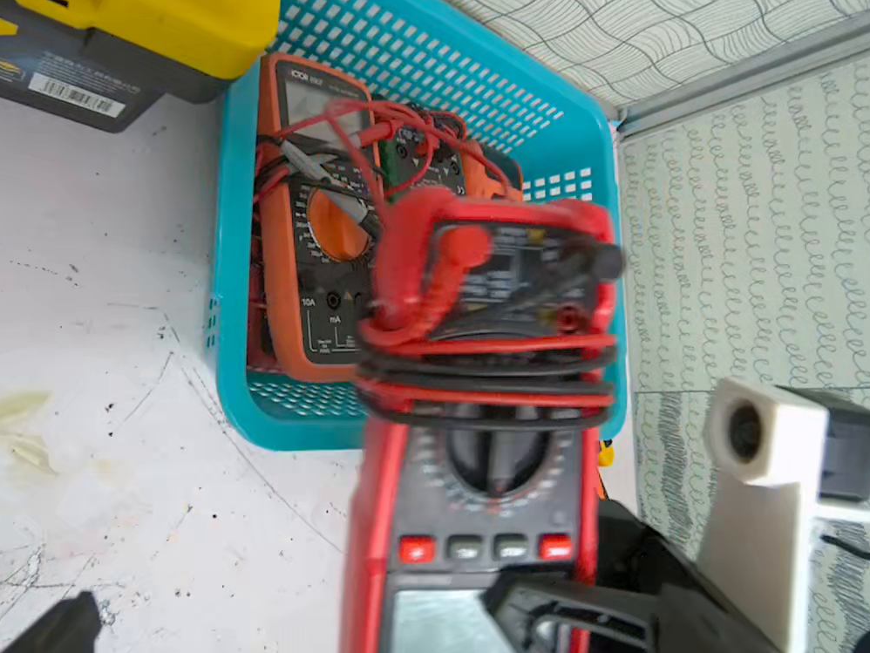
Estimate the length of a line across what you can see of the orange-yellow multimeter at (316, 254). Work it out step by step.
Real span ≈ 17.4 cm
Edge pixels: (309, 61), (322, 381)
Span in pixels = sqrt((322 - 309)^2 + (381 - 61)^2) = 320 px
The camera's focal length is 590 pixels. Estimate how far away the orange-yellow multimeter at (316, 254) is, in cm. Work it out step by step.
Depth = focal length * real span / span in pixels = 590 * 17.4 / 320 = 32.1 cm
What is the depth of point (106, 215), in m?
0.334
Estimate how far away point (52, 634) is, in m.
0.083
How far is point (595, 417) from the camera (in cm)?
18.2
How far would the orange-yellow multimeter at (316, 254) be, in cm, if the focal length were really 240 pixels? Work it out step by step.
Depth = focal length * real span / span in pixels = 240 * 17.4 / 320 = 13.1 cm
